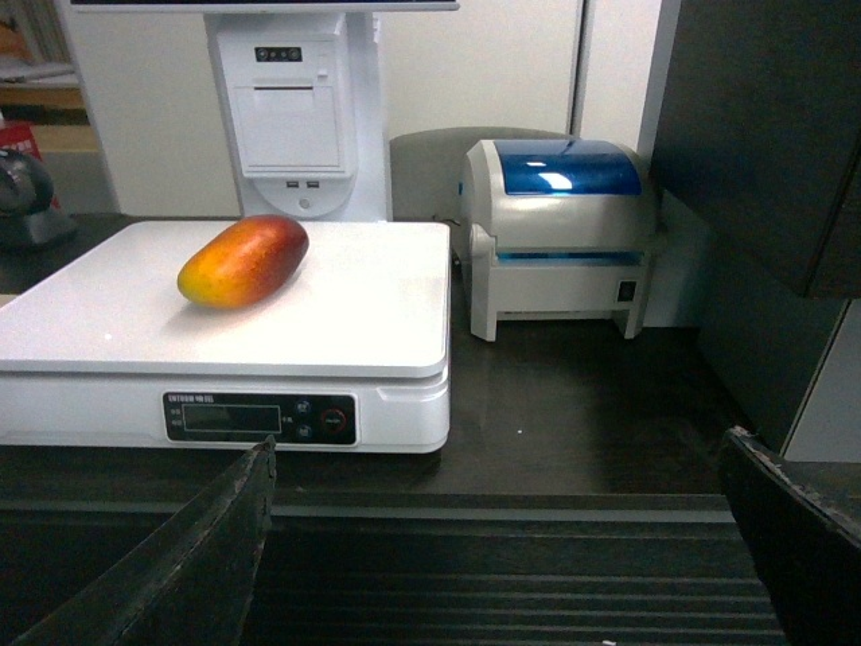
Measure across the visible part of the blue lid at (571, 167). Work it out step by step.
Physical size ≈ 12.1 cm
Edge pixels: (502, 167), (634, 167)
Apparent size = 634 - 502 = 132 px
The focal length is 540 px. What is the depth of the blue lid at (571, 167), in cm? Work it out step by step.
Distance = focal length × physical size / apparent size = 540 × 12.1 / 132 = 49.5 cm
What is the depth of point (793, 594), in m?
0.080
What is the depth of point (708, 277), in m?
0.514
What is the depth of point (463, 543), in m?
0.399
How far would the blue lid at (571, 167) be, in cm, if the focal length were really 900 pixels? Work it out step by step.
Distance = focal length × physical size / apparent size = 900 × 12.1 / 132 = 82.5 cm
